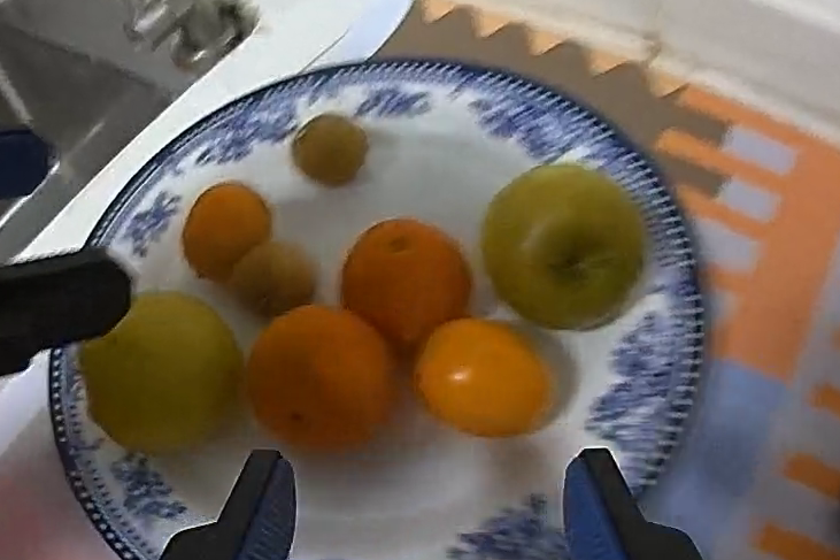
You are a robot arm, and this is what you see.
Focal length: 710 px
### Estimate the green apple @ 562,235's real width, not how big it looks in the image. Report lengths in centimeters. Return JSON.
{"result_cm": 4.7}

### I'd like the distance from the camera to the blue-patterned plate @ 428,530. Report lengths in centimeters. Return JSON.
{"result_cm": 18.3}

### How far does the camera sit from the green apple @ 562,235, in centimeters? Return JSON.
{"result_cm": 19.0}

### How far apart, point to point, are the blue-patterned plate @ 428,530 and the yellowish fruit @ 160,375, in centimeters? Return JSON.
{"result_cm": 8.4}

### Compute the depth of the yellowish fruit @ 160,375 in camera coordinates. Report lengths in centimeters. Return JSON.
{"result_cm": 18.1}

